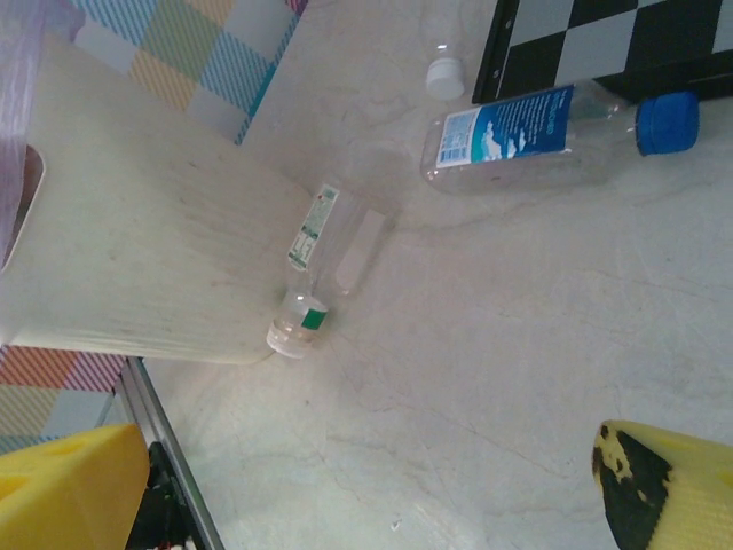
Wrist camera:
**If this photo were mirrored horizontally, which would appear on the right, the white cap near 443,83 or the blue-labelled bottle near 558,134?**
the white cap

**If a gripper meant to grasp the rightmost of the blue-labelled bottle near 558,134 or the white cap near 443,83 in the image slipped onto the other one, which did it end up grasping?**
the white cap

